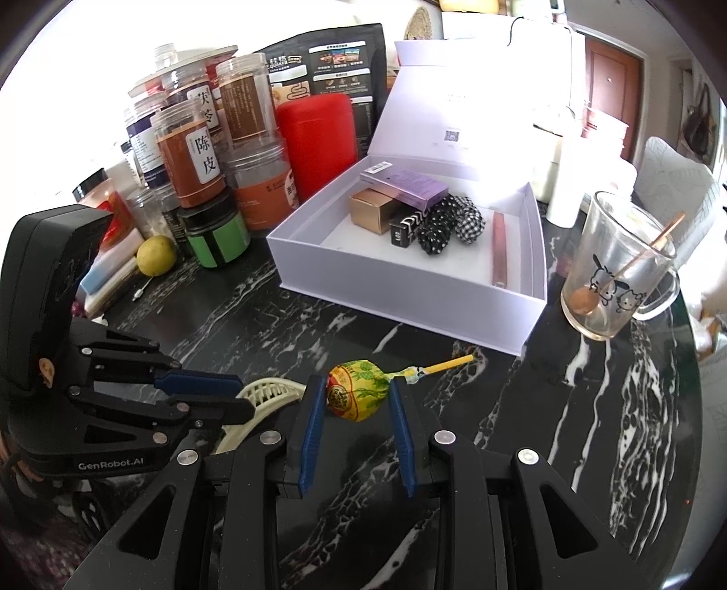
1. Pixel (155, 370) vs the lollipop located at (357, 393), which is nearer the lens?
the lollipop located at (357, 393)
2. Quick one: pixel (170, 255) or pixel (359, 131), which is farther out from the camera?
pixel (359, 131)
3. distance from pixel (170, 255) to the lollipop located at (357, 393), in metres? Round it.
roughly 0.32 m
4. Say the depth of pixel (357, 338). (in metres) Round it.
roughly 0.22 m
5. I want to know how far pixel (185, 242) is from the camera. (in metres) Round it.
roughly 0.31 m
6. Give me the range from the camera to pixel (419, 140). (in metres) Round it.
roughly 0.32 m
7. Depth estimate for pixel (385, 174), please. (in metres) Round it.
roughly 0.28 m
